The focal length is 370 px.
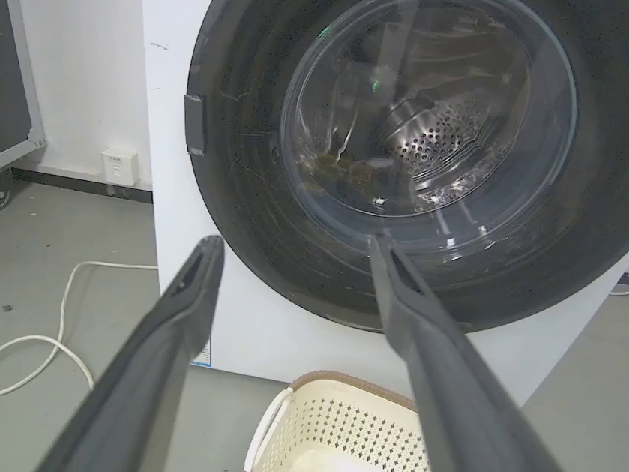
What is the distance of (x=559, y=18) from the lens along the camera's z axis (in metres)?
0.315

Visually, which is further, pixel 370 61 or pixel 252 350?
pixel 252 350

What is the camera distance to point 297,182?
1.491 feet

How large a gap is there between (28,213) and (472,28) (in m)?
1.190

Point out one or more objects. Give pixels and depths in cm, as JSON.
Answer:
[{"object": "perforated steel drum", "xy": [439, 139], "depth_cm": 43.5}]

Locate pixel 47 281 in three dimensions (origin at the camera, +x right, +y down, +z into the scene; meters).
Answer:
(-0.608, 0.103, 0.799)

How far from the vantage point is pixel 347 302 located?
47.3 cm

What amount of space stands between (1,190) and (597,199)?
4.403ft

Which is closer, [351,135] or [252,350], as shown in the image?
[351,135]

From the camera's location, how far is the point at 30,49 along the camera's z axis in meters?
0.909

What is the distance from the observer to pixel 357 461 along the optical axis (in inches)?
22.52

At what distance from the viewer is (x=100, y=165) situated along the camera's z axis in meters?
1.083

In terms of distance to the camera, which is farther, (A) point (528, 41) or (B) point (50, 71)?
(B) point (50, 71)

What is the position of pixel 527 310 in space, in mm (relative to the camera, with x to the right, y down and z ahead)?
(249, 87, 438)

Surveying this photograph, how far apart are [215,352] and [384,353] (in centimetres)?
28.0

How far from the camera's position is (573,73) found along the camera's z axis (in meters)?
0.345

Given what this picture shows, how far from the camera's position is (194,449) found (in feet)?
1.821

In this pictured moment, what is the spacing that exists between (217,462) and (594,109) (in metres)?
0.650
